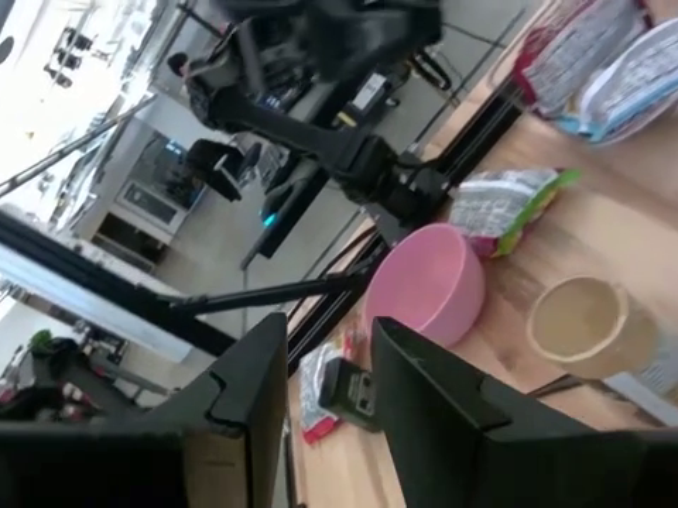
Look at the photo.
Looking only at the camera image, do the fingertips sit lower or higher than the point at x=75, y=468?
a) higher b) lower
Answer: a
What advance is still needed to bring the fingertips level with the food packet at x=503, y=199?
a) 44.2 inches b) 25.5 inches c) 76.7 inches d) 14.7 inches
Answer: d
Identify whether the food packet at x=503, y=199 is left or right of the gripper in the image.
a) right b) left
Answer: a
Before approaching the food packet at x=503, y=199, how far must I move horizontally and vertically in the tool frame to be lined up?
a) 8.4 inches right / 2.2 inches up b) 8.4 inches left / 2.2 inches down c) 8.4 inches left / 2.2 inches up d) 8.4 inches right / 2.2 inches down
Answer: d
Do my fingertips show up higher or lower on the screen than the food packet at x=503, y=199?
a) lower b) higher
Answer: a
